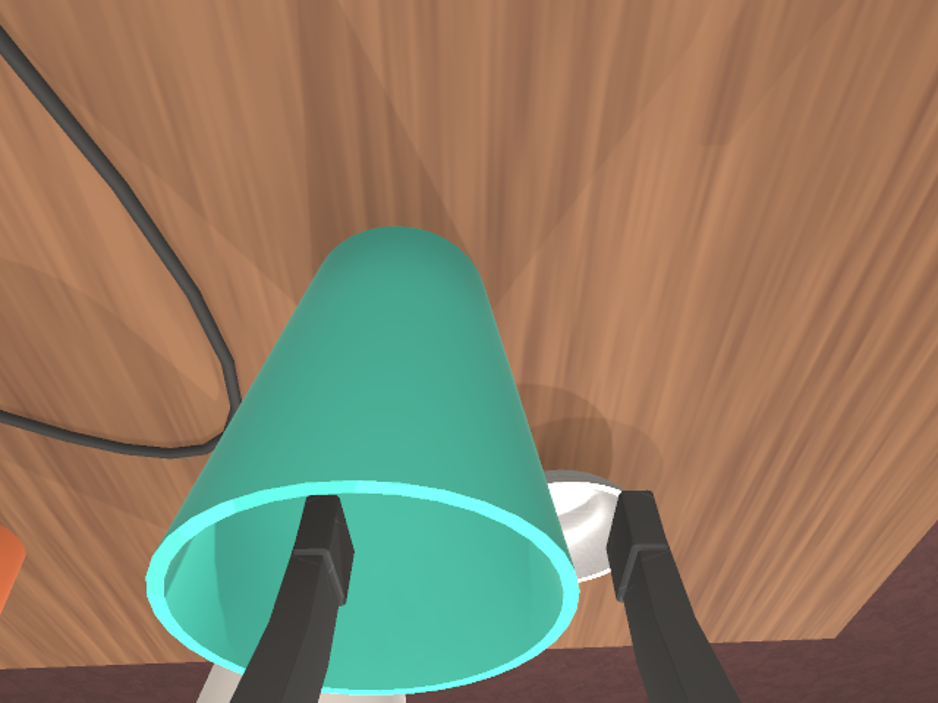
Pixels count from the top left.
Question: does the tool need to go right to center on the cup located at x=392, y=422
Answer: no

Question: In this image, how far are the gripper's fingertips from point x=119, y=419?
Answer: approx. 16.4 cm

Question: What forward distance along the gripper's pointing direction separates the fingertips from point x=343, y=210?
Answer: approx. 8.1 cm

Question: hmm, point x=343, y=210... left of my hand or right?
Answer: left

